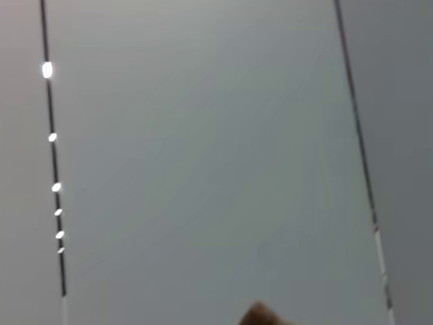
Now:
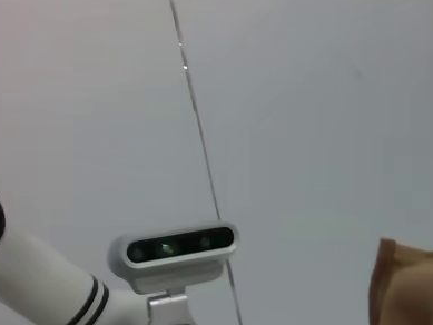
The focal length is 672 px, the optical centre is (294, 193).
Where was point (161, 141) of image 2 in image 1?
[13, 321]
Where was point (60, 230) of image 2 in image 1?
out of view
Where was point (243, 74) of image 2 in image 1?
[127, 248]
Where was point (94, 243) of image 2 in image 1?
out of view
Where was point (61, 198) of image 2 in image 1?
out of view
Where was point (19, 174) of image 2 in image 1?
out of view
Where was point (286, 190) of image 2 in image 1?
out of view
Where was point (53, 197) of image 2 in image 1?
out of view
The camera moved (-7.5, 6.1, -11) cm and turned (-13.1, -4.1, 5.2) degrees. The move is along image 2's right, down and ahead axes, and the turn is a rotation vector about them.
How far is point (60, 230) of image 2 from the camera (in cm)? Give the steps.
In image 1: out of view, so can't triangulate
Estimated depth: about 88.1 cm
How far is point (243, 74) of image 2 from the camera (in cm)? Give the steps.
In image 1: (127, 248)
Lens distortion: small
With the camera's turn undone = (127, 248) rotated by (13.1, 4.1, -5.2) degrees = (175, 107)
Shift in x = 175 - 243 = -68 px
Pixels from centre = 175 - 294 = -119 px
Depth = (focal length * move right - pixels from centre * move ahead) / shift = (672 * (-7.5) - (-119) * (-11)) / (-68) = (-5040 - 1309) / (-68) = -6349 / (-68) = 93.4 cm
